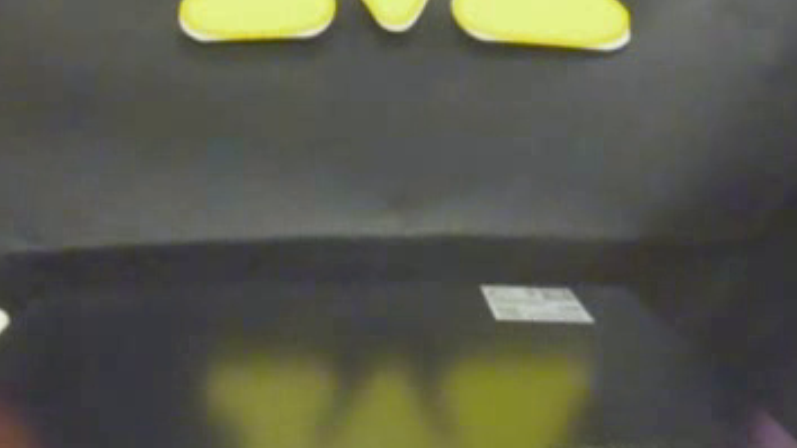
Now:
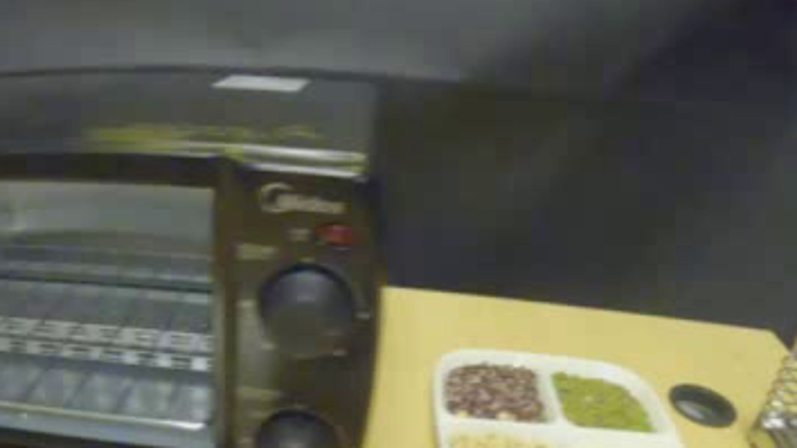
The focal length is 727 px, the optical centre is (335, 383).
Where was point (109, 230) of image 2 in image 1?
out of view
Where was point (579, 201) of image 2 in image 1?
[735, 344]
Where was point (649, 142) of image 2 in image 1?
[795, 275]
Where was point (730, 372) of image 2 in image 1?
out of view
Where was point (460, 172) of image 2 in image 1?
hidden
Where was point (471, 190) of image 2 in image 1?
hidden
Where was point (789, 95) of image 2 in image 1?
out of view
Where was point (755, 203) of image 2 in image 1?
out of view
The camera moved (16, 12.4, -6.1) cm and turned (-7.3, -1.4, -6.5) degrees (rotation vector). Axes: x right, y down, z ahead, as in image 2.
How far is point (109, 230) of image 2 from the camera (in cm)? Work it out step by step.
Match in image 1: out of view, so can't triangulate
Depth ~ 50.7 cm
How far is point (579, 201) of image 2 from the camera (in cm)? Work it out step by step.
Match in image 1: (735, 344)
Lens distortion: too large to triangulate
Depth ~ 64.1 cm
